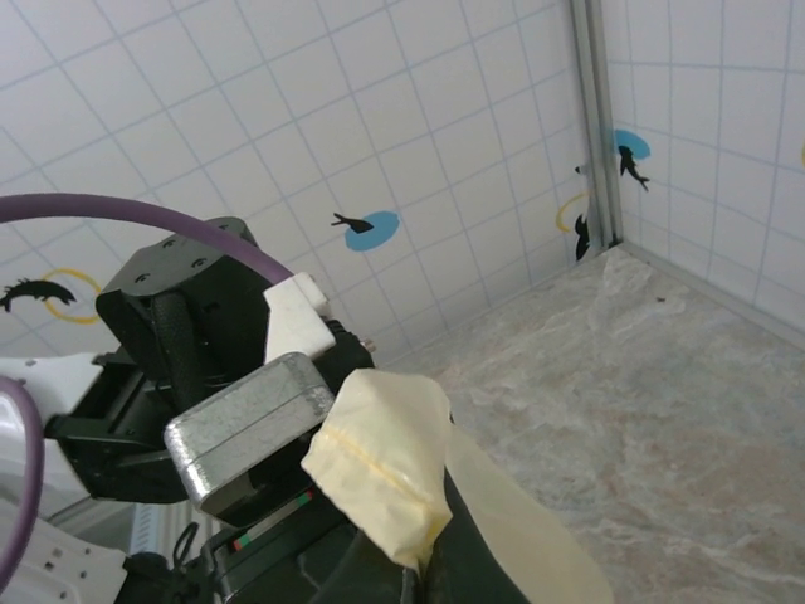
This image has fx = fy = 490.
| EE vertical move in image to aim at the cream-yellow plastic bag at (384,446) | Up |
